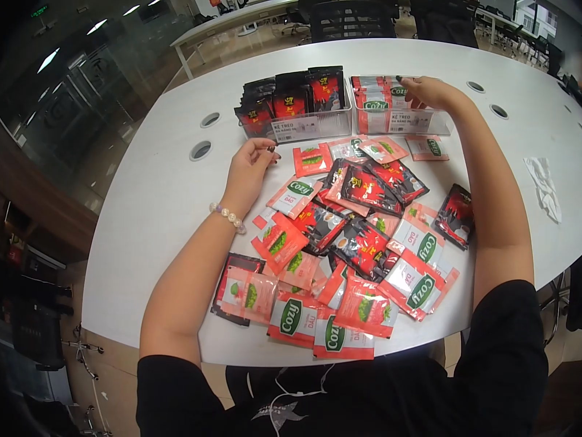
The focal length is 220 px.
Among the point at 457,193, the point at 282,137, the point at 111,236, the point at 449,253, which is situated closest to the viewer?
the point at 449,253

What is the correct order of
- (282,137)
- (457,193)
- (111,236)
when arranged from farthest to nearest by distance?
1. (111,236)
2. (282,137)
3. (457,193)

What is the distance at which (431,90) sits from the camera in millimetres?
232

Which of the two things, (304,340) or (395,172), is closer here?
(304,340)

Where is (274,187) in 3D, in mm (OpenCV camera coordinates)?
(-29, -52, 376)

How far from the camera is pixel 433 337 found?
8.42 inches

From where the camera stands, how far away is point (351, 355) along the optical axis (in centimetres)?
23.3

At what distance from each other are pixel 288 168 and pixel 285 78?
184 millimetres

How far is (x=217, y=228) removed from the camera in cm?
30.6

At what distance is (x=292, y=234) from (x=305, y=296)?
3.36 inches

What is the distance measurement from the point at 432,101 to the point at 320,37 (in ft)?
2.810

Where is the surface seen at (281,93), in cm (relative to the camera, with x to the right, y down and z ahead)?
(-2.1, -22.6, 35.9)

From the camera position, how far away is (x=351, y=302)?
24.9 cm

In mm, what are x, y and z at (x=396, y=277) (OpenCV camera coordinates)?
(129, 73, 246)

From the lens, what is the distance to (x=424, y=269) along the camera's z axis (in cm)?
24.0

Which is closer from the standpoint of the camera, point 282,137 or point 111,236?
point 282,137

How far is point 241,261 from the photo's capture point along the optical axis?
0.318 m

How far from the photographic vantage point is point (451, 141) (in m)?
0.334

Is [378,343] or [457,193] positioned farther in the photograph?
[457,193]

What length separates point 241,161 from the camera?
1.061 ft

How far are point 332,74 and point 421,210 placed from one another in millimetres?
305

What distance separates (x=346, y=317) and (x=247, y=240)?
0.185 meters

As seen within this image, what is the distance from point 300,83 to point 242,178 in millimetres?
215
